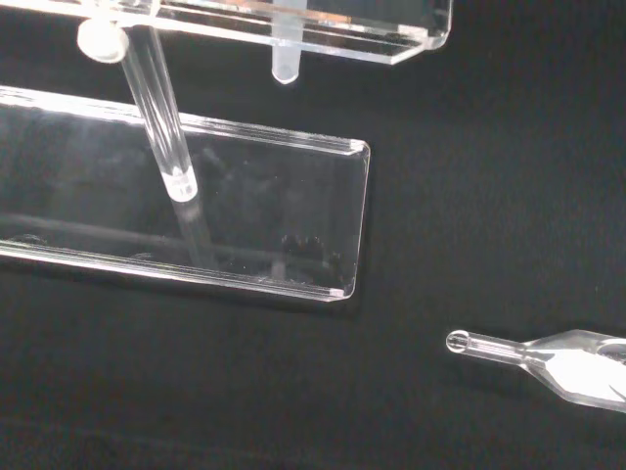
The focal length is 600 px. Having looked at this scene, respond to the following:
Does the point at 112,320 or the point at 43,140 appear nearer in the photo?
the point at 112,320

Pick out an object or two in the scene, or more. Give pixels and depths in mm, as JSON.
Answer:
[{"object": "scoop", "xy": [562, 359], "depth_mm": 300}]

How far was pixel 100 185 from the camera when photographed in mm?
329

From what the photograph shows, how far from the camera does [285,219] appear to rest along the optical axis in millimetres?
329

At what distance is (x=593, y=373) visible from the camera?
11.81 inches

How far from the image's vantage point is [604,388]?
29.9 cm

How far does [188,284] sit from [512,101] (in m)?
0.22

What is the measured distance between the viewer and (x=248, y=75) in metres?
0.36

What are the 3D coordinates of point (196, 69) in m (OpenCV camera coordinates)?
(-0.073, -0.102, 0.365)

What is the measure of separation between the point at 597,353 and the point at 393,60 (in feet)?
0.70

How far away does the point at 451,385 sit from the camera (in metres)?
0.30

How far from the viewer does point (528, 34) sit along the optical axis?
0.39 metres

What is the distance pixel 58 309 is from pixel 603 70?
13.91 inches

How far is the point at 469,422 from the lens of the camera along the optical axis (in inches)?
11.59

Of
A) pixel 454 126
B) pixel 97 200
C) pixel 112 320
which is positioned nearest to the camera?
pixel 112 320

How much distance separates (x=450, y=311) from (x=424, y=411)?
54mm

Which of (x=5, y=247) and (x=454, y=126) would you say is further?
(x=454, y=126)

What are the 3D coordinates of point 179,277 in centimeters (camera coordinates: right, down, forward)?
(-7.1, 2.2, 31.3)
